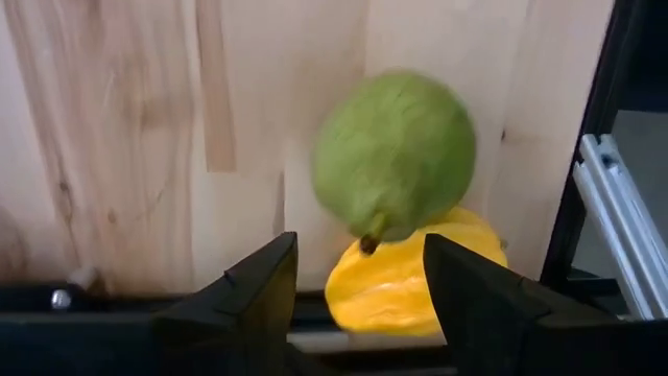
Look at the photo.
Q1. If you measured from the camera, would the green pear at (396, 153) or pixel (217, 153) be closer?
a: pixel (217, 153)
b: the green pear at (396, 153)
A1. b

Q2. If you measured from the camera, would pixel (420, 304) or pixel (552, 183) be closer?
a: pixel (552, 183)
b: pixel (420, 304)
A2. b

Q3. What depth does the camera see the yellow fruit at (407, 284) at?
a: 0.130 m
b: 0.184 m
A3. b

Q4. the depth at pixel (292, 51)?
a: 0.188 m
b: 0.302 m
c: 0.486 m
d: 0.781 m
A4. a

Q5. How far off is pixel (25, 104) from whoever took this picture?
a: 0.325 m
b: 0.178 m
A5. b

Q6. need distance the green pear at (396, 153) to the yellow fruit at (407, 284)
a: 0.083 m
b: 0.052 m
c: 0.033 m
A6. a

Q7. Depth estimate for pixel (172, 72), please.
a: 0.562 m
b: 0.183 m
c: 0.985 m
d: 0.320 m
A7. b

